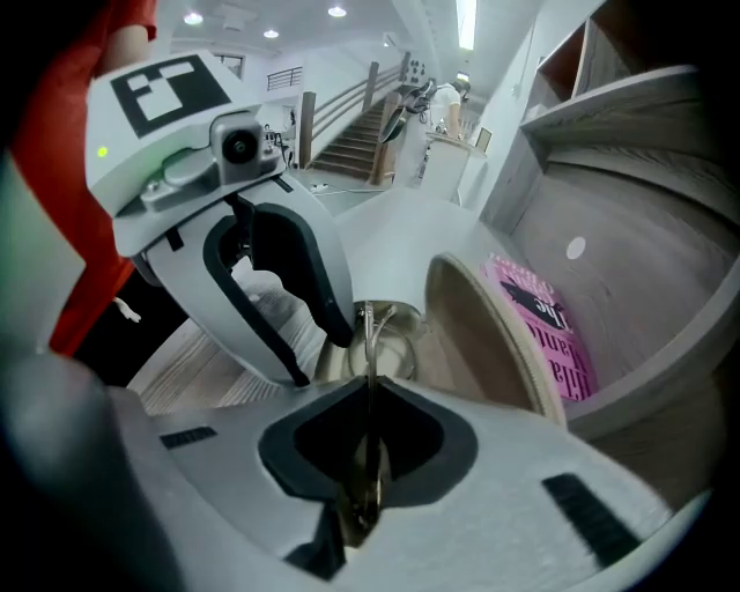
I'd like the distance from the camera to the spot at (345, 168). Give it in centimeters.
=> 252
Judging by depth only, is the spot at (396, 205) nearer to the viewer than the spot at (338, 155)?
=> Yes.
In three-dimensional space, how far apart are the spot at (486, 239) and the spot at (338, 155) in centimeters?
=> 324
